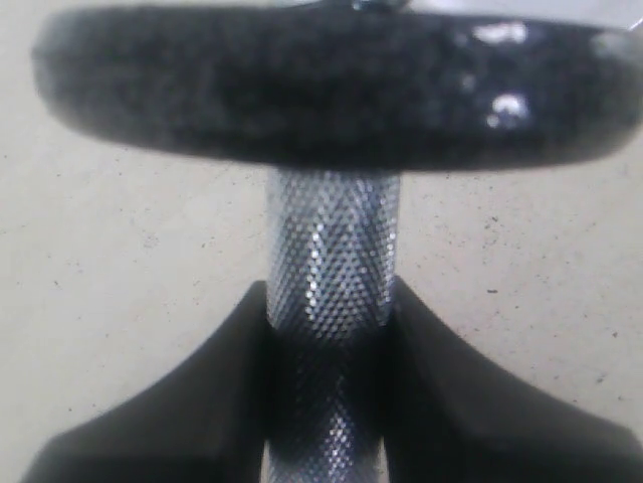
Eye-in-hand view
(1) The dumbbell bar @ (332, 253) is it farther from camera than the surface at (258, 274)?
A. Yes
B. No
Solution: B. No
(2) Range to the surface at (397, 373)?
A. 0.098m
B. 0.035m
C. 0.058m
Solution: A. 0.098m
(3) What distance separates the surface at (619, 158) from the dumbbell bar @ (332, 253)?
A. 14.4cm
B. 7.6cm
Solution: A. 14.4cm
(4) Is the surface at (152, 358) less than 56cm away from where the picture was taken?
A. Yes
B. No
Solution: A. Yes
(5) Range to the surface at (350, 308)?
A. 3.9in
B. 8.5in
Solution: A. 3.9in
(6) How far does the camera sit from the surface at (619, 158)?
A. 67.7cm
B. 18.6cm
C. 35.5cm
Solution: B. 18.6cm
